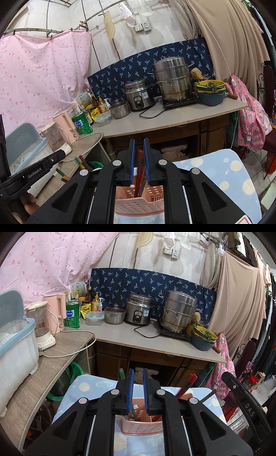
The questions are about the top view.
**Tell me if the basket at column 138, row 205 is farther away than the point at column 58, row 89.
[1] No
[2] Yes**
[1] No

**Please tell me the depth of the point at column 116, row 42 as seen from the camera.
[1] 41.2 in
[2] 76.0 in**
[1] 41.2 in

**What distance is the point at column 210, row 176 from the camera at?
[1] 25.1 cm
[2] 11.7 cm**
[1] 25.1 cm

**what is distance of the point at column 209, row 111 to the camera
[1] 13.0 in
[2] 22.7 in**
[2] 22.7 in

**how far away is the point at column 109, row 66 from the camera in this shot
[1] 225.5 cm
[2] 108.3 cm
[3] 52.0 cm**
[2] 108.3 cm

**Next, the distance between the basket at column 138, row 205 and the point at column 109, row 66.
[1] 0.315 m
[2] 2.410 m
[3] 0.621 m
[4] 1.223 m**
[4] 1.223 m

